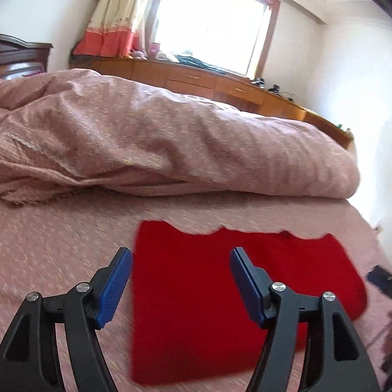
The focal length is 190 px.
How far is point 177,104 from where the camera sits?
30.9 cm

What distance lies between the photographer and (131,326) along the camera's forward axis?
0.174 m

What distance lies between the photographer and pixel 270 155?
37.4 centimetres

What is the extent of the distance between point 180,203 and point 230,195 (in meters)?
0.129

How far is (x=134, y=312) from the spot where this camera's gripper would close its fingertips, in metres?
0.130

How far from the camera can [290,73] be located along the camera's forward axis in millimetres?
1949

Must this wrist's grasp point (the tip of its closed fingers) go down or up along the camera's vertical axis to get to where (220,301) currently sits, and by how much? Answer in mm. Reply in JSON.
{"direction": "down", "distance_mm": 94}

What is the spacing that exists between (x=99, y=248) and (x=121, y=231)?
1.85 inches

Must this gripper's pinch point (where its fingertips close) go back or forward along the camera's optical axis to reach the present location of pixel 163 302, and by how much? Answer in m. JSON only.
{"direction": "forward", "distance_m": 0.068}

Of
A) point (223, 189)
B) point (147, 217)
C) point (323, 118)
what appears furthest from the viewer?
point (323, 118)

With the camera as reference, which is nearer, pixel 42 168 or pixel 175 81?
pixel 42 168

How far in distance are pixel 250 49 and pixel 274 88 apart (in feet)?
2.136

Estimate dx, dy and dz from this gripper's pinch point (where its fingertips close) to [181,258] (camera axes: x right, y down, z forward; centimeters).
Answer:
(-1.0, 5.1, 13.0)

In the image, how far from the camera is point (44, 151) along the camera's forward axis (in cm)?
24.5

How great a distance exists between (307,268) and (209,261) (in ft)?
0.655

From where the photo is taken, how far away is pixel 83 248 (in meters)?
0.238

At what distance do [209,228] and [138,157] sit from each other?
177 millimetres

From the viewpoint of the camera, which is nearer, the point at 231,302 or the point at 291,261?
the point at 231,302

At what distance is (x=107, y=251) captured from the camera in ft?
0.811

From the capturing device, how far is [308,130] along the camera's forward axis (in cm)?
56.4

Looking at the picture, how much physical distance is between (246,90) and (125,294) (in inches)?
85.63

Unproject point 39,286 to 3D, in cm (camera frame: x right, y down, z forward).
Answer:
(-21.2, 12.4, 16.3)

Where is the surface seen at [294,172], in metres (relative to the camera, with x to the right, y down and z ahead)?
(0.249, -0.061, 0.418)

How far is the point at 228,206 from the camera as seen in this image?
40.0 centimetres

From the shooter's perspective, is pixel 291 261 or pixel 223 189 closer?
pixel 291 261

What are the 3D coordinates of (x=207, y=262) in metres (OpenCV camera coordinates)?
(0.019, 0.099, 0.264)

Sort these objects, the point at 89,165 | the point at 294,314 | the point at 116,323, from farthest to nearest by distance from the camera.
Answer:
1. the point at 89,165
2. the point at 116,323
3. the point at 294,314
